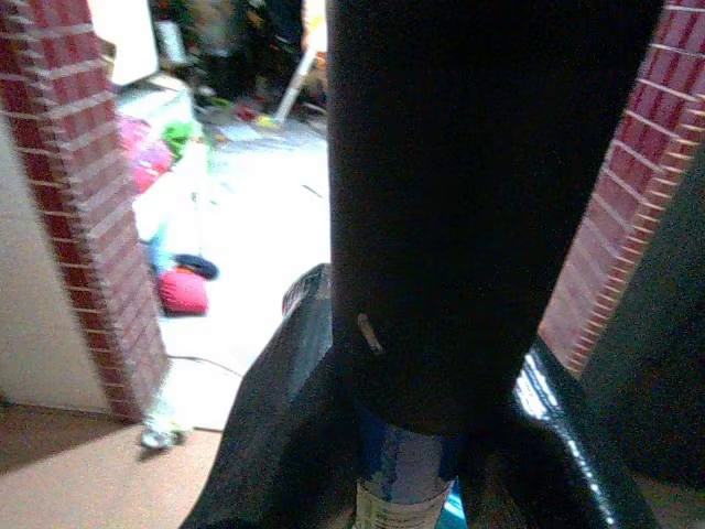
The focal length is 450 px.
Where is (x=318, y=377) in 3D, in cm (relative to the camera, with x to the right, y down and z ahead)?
(-0.4, 1.6, 6.0)

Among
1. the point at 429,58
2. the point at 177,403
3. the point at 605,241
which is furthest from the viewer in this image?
the point at 177,403

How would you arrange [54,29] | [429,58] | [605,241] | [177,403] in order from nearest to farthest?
[429,58], [54,29], [605,241], [177,403]

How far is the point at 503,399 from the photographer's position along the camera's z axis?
0.201 ft

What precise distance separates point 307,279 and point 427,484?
1.53 inches

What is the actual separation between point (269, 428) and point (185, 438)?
3.474ft

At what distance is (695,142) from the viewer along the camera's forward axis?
1.980 ft

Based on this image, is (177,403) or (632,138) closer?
(632,138)

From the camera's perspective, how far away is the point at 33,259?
2.584ft

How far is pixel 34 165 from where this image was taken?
0.681 m

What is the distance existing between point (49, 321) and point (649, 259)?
1.074 meters

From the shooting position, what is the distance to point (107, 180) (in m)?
0.797

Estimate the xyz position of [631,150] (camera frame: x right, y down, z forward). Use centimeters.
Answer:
(46.3, -18.0, 73.3)

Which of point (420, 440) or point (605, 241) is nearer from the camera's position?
point (420, 440)

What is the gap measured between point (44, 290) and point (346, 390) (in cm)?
95.0

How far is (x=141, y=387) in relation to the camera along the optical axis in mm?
992

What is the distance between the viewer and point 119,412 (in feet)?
3.261

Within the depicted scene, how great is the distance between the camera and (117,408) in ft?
3.231

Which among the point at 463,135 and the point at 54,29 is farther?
the point at 54,29

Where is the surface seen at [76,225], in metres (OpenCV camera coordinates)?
(-0.450, -0.056, 0.732)

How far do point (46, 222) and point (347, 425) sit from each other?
0.846m

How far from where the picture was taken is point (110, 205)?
812 millimetres

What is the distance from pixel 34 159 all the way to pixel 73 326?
1.134 ft
